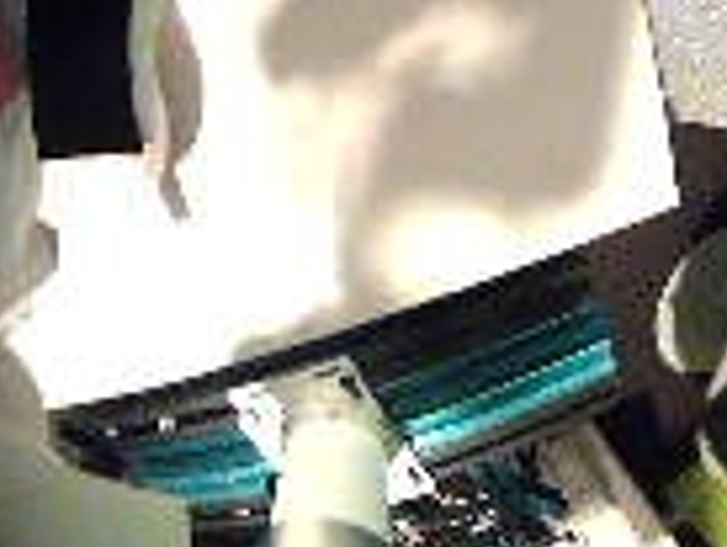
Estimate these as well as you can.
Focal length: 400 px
what is distance of the spot at (299, 188) to the camera
=> 11.5 inches.
What depth would a depth sensor at the camera report for the spot at (581, 438)?
=> 43.7 inches.
How far back from the lens is the spot at (342, 45)?
=> 10.0 inches.
How far apart are the spot at (676, 284) and the spot at (634, 236) in real space, point to point?
=> 10.6 inches.
How much farther than the spot at (618, 119) is the spot at (634, 236) from the camera?
=> 30.2 inches.
What's the z-distance of the spot at (676, 284) from the camera?
=> 41.4 inches.
What's the camera's distance to the spot at (453, 347)?
=> 15.1 inches.
